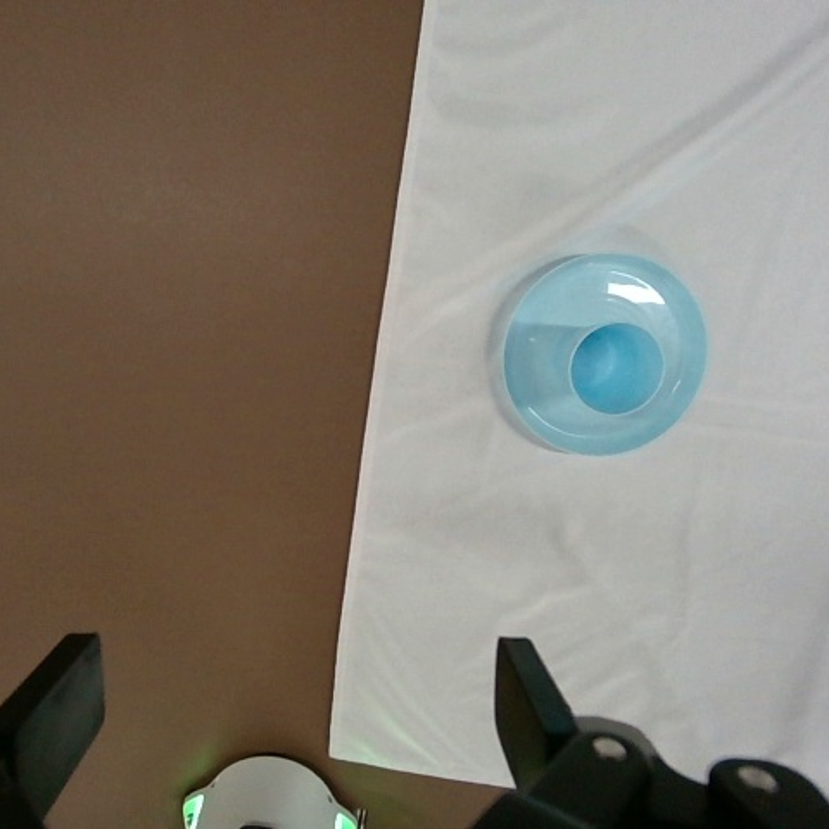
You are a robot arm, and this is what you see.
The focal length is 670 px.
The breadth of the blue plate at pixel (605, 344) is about 0.18 m.
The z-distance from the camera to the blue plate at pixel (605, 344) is 0.59 m.
